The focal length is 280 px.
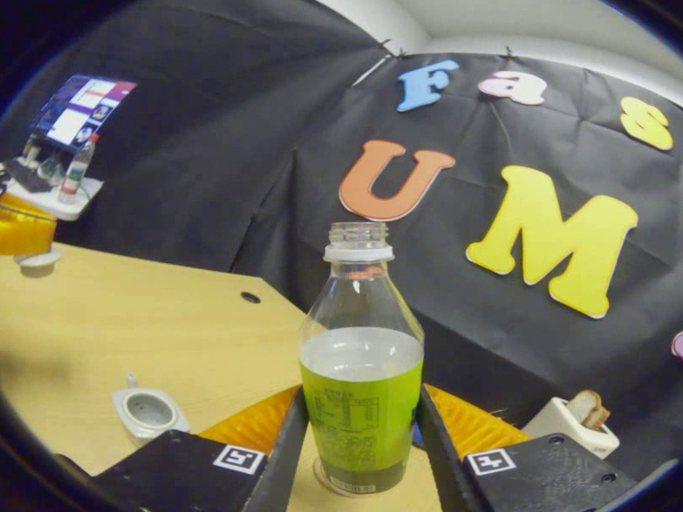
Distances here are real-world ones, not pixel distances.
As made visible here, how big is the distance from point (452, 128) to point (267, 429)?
3.008 feet

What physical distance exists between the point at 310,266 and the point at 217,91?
101.9 centimetres

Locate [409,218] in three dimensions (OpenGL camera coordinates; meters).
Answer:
(0.176, 0.111, -0.680)

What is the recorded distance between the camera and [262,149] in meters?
0.968

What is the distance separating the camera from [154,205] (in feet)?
3.090

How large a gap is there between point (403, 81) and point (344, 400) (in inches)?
51.10

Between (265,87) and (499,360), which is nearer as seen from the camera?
(499,360)

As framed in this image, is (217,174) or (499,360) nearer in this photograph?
(499,360)

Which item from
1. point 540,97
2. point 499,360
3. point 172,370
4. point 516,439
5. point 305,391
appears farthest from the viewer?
point 540,97

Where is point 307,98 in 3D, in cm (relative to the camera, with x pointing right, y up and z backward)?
(-16.6, 77.2, -97.6)

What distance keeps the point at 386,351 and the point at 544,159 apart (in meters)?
0.733

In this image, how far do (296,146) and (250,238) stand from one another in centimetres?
47.7

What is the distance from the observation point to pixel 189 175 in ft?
3.023

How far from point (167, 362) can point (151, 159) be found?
3.463ft

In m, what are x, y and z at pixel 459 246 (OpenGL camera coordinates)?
(0.268, 0.027, -0.579)

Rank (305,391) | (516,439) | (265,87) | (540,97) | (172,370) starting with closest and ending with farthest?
1. (516,439)
2. (305,391)
3. (172,370)
4. (540,97)
5. (265,87)

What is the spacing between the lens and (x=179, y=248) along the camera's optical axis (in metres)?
0.932

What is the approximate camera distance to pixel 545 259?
1.479 feet

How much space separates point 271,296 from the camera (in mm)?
819

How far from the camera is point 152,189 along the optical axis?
0.936 m

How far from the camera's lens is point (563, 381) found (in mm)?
344

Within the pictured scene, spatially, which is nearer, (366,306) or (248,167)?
(366,306)

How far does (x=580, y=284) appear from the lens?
387 mm
